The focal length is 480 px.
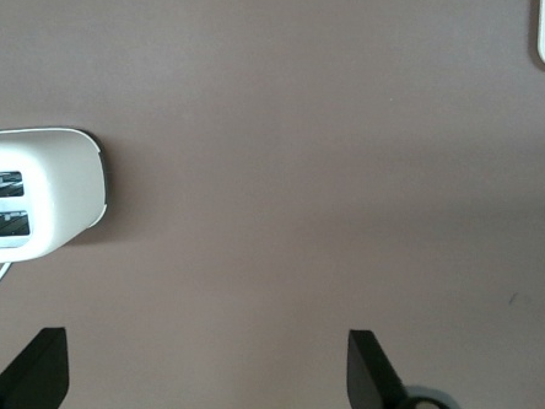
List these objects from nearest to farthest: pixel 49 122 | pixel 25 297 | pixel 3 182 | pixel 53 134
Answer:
pixel 3 182 < pixel 53 134 < pixel 49 122 < pixel 25 297

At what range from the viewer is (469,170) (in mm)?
630

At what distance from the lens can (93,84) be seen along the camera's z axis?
595 mm

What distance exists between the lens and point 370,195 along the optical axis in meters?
0.635

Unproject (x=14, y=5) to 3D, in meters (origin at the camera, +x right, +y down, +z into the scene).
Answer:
(-0.331, -0.255, 0.570)

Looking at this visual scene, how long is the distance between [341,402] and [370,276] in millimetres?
192

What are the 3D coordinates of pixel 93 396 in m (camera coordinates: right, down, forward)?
(-0.264, 0.282, 0.696)

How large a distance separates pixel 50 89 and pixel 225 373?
0.461 metres

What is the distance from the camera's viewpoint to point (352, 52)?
0.593 metres

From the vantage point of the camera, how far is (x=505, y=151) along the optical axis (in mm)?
625

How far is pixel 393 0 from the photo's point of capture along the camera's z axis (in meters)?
0.580

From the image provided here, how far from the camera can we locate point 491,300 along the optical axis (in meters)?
0.670

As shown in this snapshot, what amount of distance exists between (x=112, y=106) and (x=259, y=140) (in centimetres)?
19.8

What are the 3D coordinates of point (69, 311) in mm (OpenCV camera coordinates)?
(-290, 152, 666)

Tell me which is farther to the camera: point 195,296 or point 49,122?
point 195,296

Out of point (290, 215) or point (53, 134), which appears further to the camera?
point (290, 215)

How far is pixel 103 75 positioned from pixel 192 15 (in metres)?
0.138

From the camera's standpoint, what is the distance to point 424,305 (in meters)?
0.671

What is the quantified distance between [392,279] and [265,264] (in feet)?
0.563

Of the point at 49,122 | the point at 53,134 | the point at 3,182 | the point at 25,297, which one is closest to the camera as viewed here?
the point at 3,182

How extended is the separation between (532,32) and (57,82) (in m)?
0.601

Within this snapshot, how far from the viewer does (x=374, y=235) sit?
25.48 inches

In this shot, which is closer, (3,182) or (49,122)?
(3,182)
